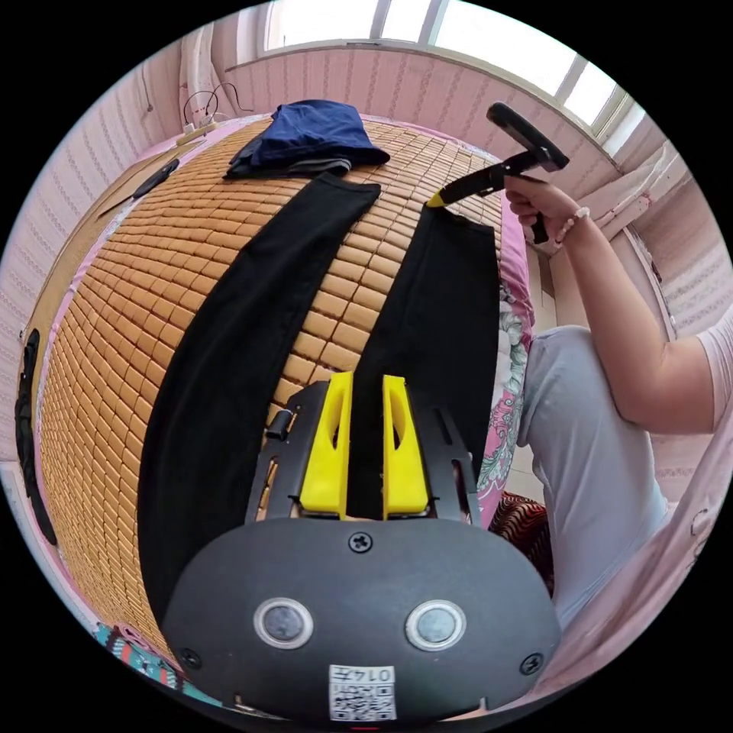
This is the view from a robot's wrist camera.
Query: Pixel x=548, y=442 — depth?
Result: Close to 9.2 in.
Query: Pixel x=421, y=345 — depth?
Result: Close to 8.9 in.
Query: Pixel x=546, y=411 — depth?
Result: Close to 9.6 in.
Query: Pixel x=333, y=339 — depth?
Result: Close to 8.9 in.
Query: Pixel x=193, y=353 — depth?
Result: Close to 7.9 in.
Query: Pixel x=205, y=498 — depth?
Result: Close to 6.4 in.
